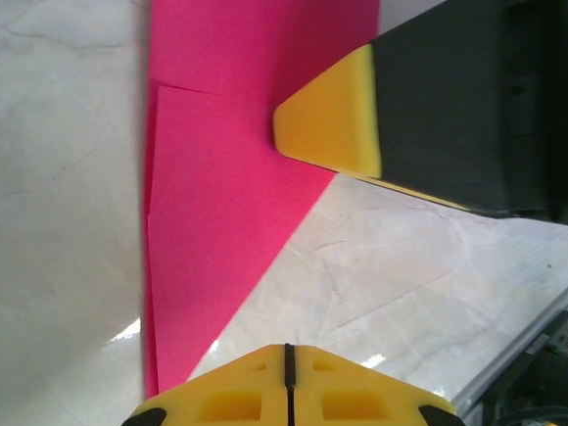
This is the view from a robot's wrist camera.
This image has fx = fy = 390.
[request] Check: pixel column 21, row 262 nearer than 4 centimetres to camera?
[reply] no
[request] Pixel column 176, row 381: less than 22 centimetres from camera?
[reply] yes
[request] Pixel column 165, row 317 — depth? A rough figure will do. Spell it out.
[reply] eleven centimetres
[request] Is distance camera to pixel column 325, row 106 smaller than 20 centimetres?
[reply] yes
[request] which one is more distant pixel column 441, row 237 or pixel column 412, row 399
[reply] pixel column 441, row 237
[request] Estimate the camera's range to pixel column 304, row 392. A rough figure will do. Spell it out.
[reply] seven centimetres
